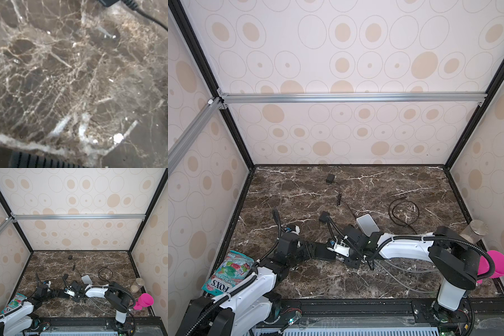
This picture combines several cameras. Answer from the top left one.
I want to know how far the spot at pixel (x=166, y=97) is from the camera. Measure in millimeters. About 208 mm from the camera.
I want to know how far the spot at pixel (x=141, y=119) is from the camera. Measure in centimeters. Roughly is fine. That's 18 cm.
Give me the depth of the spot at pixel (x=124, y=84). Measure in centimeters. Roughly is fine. The depth is 18 cm.
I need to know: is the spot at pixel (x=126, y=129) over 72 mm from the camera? yep
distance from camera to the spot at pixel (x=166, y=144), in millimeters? It's about 197 mm away.
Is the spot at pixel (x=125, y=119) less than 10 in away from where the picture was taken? yep
